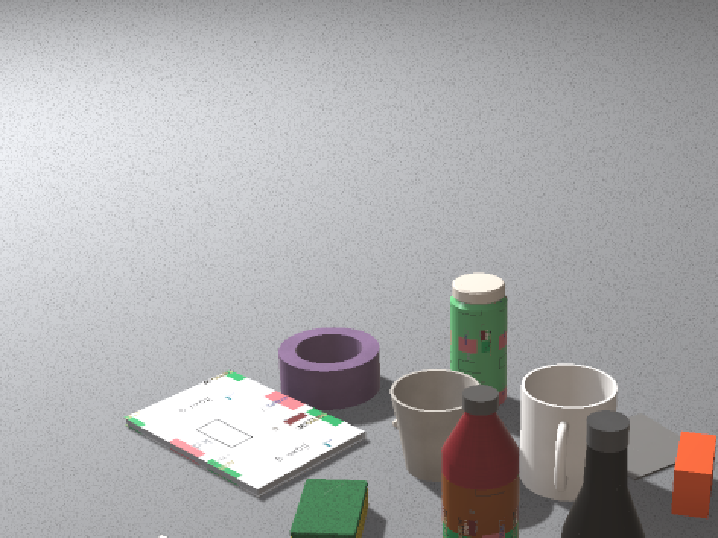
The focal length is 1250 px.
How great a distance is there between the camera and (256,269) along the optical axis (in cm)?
177.4

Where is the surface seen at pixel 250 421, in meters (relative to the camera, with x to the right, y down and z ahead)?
(-0.116, 0.164, 1.347)

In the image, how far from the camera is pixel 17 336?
1.59 m

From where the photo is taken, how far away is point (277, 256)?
182.0 cm

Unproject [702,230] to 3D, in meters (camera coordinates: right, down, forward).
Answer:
(0.512, -0.058, 1.856)

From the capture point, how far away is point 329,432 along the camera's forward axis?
51.94 inches

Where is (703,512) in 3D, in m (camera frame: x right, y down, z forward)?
(0.321, 0.228, 1.159)

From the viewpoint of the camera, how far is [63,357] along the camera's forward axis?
153.3cm

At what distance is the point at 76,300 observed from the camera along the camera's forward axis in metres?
1.70

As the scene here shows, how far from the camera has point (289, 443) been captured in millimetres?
1302

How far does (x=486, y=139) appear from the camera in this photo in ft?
7.67

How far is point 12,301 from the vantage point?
170.0cm
